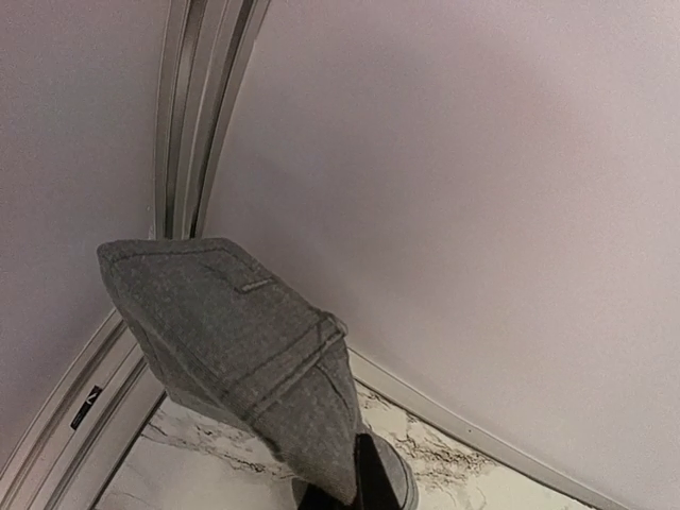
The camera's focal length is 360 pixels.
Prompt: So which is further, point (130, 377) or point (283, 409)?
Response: Point (130, 377).

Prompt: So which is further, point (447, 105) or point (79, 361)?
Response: Point (79, 361).

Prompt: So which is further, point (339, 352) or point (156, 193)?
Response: Point (156, 193).

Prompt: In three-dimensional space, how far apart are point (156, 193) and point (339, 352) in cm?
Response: Looks like 18.7 cm.

